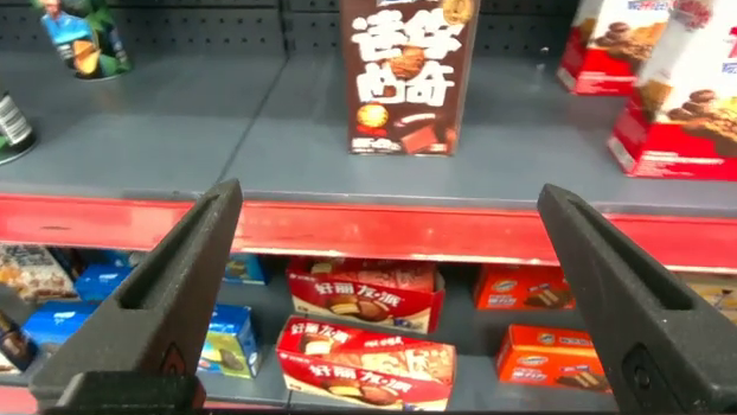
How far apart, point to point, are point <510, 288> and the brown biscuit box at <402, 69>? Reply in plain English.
They're about 19.7in apart.

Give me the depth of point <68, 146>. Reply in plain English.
13.9in or so.

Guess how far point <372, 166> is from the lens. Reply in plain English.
Approximately 12.8in.

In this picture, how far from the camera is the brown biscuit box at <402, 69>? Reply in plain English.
11.2in.

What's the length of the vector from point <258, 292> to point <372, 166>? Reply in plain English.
Close to 18.9in.

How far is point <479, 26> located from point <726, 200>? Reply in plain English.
It comes to 12.4in.

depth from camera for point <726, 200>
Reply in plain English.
Close to 11.5in.

